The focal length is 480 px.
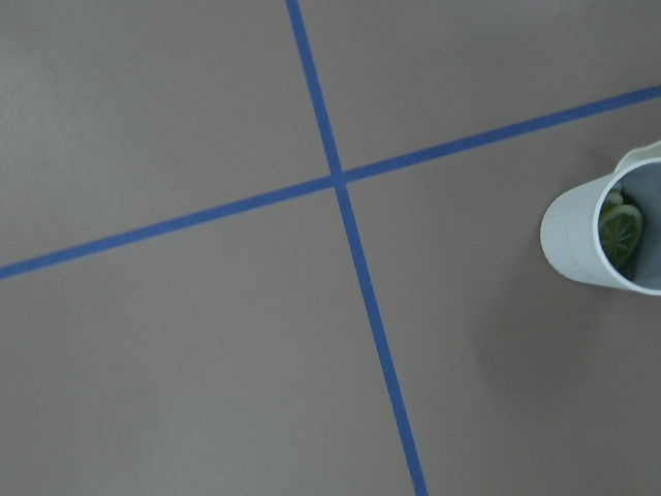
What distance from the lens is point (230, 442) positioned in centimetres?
39.9

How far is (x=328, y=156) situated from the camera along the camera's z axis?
1.311 feet

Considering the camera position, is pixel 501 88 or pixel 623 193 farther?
pixel 501 88

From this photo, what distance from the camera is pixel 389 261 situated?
39.6cm

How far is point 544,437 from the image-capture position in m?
0.388

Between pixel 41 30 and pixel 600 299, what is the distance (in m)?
0.522

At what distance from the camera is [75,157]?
41.0 cm

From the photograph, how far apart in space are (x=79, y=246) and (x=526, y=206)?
37.5 cm

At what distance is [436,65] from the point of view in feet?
1.301

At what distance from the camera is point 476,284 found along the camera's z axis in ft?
1.288

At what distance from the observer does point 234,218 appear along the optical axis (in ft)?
1.321

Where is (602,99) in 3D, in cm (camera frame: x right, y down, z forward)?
(22.1, -12.3, 39.0)

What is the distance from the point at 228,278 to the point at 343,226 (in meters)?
0.105

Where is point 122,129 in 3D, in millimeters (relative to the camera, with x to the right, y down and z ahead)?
(-177, -103, 409)

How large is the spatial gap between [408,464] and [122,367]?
0.251 m

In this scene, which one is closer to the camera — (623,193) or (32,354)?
(623,193)

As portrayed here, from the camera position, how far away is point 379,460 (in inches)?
15.49

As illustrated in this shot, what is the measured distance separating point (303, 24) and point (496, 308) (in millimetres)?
285

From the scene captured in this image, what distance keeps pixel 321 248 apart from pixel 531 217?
0.173 metres

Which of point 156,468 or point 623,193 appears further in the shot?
point 156,468

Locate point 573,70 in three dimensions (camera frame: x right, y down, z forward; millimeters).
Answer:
(198, -147, 391)
